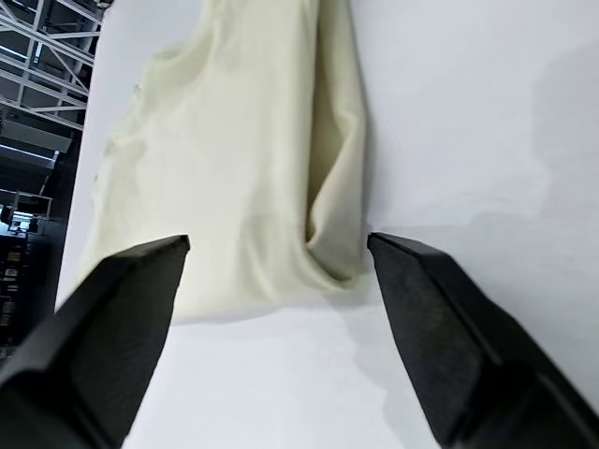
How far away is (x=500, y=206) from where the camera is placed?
0.281 feet

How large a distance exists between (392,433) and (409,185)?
0.085m

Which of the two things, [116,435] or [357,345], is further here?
[357,345]

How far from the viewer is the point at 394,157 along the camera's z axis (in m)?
0.106

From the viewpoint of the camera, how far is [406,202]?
10.1 cm

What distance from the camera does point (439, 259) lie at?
0.218ft

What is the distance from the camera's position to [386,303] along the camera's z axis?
0.085 meters

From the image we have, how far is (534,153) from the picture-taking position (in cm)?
8.2

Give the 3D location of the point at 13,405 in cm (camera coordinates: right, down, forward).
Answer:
(-4.4, 2.6, 4.3)

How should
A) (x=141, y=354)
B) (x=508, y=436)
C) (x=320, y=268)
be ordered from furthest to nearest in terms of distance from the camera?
(x=320, y=268), (x=141, y=354), (x=508, y=436)

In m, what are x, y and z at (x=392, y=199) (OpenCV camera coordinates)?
(0.035, -0.014, 0.104)

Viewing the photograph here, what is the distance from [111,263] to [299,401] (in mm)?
96

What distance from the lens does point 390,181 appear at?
0.106 metres

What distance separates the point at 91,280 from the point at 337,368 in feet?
0.295

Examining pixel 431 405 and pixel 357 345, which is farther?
pixel 357 345

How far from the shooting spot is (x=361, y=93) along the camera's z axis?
118 millimetres

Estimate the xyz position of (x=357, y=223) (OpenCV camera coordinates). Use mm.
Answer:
(23, -6, 109)

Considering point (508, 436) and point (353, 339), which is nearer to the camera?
point (508, 436)

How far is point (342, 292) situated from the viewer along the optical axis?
0.334ft

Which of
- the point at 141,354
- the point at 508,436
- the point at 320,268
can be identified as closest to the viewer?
the point at 508,436

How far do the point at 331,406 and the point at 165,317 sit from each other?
73 millimetres
